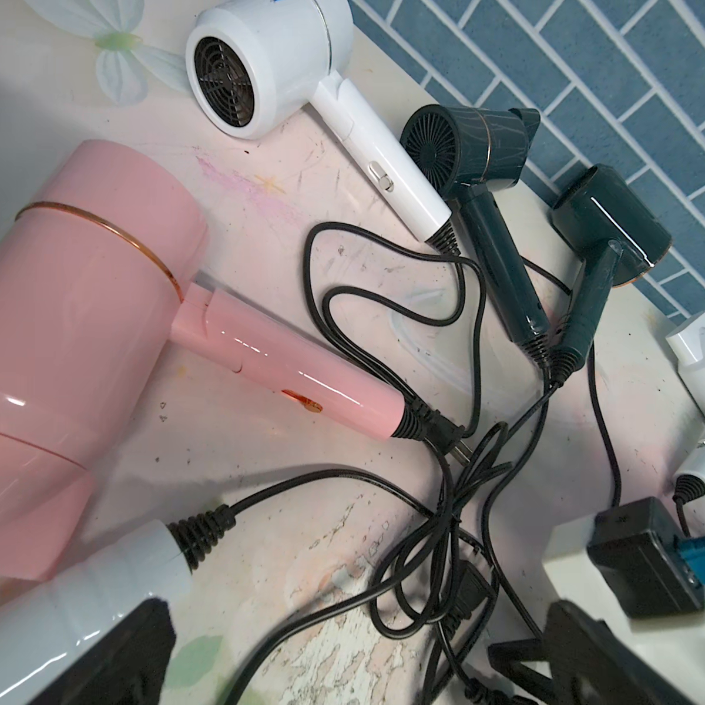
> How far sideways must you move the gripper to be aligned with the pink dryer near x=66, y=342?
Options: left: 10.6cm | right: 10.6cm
left: 10.6cm
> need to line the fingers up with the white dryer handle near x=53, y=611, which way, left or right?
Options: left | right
left
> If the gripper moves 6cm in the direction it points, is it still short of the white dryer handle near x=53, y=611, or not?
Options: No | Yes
No
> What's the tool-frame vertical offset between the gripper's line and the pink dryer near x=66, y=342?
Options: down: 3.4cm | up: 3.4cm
up: 3.4cm
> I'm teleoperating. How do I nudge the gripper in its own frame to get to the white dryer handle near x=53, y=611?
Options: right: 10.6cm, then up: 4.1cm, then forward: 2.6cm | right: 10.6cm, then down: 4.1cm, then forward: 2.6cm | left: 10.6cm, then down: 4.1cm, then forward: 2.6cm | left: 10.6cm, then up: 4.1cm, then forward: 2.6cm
left: 10.6cm, then down: 4.1cm, then forward: 2.6cm
